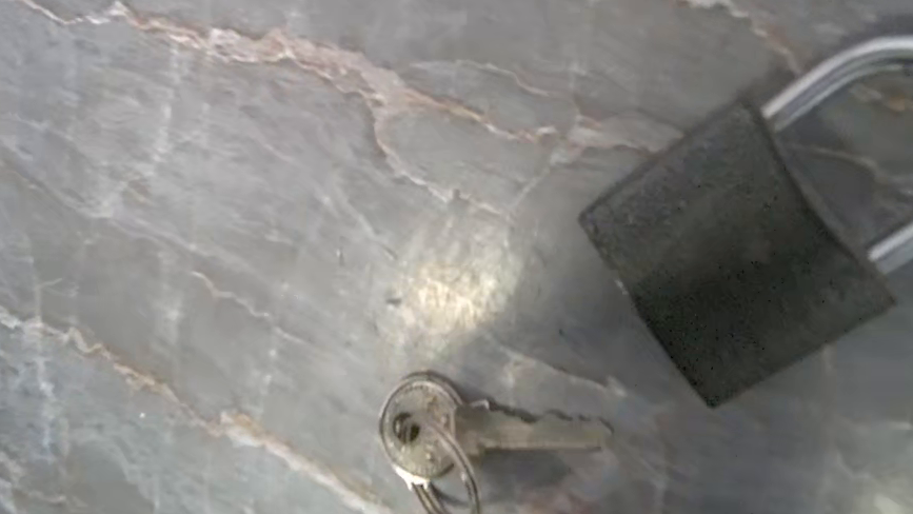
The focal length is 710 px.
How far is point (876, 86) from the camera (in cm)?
9.6
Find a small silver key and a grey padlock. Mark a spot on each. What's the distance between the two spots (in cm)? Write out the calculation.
Small silver key: at (436, 432), depth ≈ 12.7 cm
Grey padlock: at (745, 278), depth ≈ 9.4 cm
Offset across the image ≈ 5.1 cm
Depth offset = 12.7 - 9.4 = 3.3 cm
Straight-line distance = √(offset across the image² + depth offset²) = √(5.1² + 3.3²) = 6.1 cm
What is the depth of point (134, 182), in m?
0.144
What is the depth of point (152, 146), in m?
0.141
